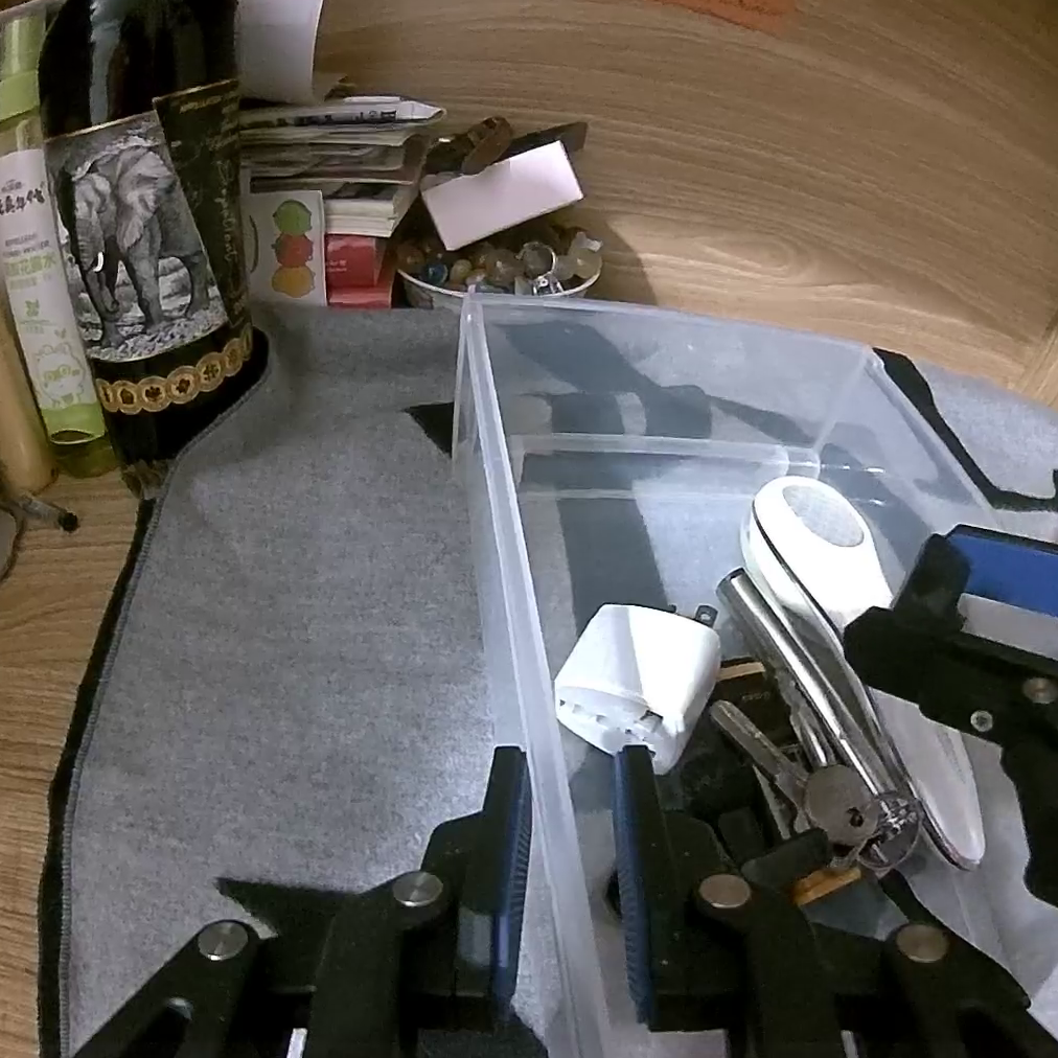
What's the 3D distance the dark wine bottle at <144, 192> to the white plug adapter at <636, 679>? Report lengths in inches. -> Around 8.1 inches.
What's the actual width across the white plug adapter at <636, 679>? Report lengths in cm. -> Around 3.7 centimetres.
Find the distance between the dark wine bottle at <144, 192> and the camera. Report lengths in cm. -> Around 13.0 centimetres.
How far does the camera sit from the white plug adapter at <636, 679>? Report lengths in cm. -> Around 15.9 centimetres.
